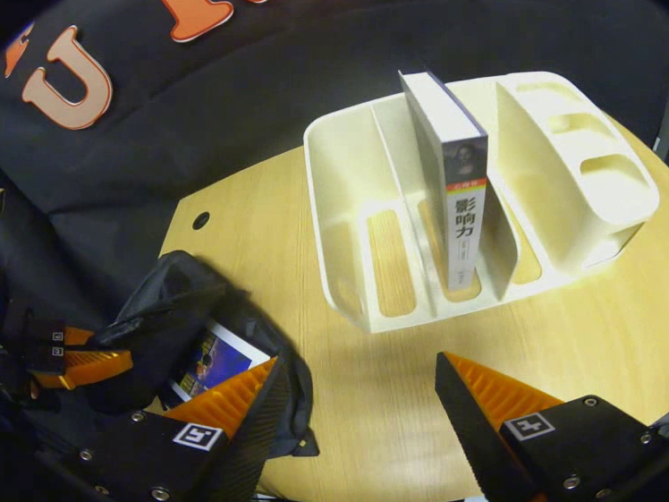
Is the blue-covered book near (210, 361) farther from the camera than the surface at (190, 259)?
Nope.
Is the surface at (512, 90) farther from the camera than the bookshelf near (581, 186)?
Yep.
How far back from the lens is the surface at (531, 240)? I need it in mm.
Roughly 310 mm.
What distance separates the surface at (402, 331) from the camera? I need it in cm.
Roughly 32.2 cm.
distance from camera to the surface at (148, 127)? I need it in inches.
Roughly 19.0 in.
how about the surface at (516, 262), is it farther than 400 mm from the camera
Nope.
